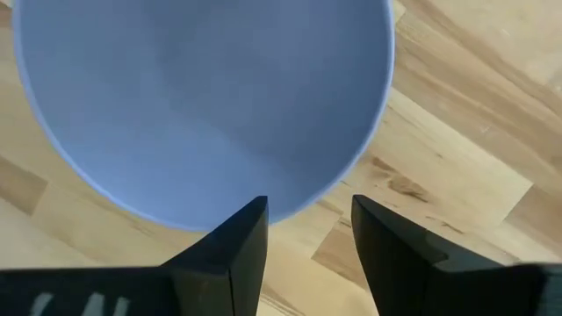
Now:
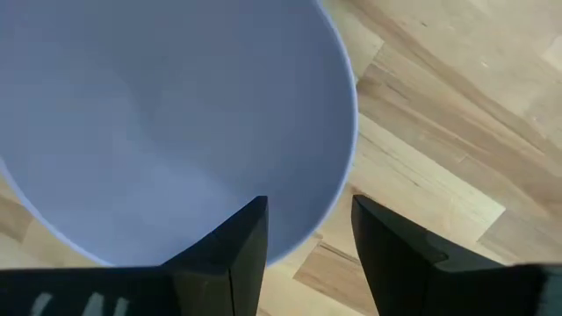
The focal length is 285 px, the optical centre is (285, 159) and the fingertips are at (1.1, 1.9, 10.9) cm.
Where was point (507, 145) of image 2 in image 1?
[533, 115]
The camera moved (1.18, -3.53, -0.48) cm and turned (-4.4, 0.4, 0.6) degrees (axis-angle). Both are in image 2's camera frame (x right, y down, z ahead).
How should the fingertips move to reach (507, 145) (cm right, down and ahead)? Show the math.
Same point in image 1: (533, 115)
Lens distortion: small
With the camera's turn undone = (533, 115) rotated by (4.4, -0.4, -0.6) degrees = (533, 90)
Shift in y = 90 - 145 = -55 px
Pixels from centre = 90 - 159 = -69 px
Depth = (focal length * move down - pixels from centre * move ahead) / shift = (285 * (-3.53) - (-69) * (-0.48)) / (-55) = (-1006.05 - 33.12) / (-55) = -1039.17 / (-55) = 18.9 cm
Right of the camera: about 14.9 cm
Down from the camera: about -1.0 cm
Offset = (right, down, depth) - fingertips = (14.9, -1.0, 18.9) - (1.1, 1.9, 10.9) = (13.8, -2.9, 8.0) cm
Between the fingers? no
